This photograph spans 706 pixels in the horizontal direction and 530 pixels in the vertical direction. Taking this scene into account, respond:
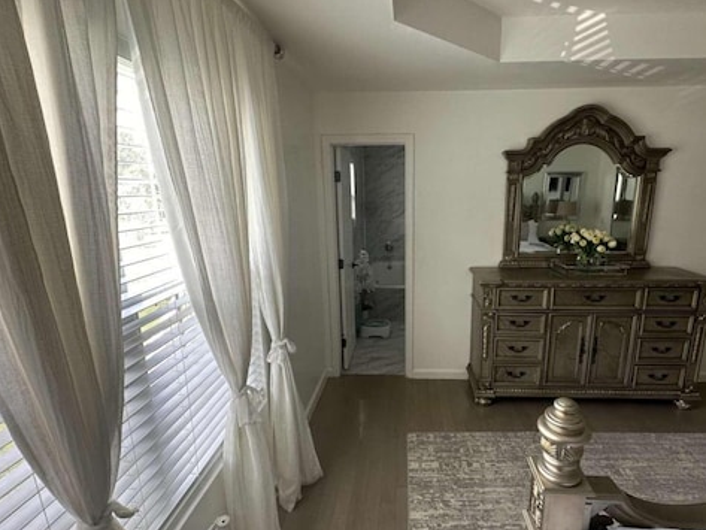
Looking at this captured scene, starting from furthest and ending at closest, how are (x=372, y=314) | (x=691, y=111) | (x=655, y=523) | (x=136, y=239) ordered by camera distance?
1. (x=372, y=314)
2. (x=691, y=111)
3. (x=136, y=239)
4. (x=655, y=523)

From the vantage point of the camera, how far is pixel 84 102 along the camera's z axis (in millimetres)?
887

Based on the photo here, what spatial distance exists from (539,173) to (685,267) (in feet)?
4.91

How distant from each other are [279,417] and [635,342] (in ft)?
8.50

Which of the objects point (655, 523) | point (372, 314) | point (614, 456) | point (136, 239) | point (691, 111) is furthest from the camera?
point (372, 314)

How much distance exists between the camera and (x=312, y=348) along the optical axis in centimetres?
311

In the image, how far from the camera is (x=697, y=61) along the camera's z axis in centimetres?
223

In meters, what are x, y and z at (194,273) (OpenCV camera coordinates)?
(-0.50, 0.03, 1.33)

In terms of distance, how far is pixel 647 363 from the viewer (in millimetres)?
2704

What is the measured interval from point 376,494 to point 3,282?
2.03 m

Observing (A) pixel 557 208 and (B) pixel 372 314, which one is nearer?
(A) pixel 557 208

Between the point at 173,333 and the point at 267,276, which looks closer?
the point at 173,333

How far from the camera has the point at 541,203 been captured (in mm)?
3069

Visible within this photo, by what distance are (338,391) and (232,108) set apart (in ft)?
8.08

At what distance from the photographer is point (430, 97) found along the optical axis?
3118 millimetres

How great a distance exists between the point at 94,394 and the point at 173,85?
2.97 feet

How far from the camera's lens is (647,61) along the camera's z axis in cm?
229

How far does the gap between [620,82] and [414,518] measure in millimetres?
3289

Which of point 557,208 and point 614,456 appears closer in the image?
point 614,456

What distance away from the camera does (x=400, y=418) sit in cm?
286

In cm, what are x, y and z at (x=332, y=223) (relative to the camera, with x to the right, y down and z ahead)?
(-16, -35, 339)

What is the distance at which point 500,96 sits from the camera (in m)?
3.02

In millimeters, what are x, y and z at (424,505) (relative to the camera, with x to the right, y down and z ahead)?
(395, 1301, 2014)
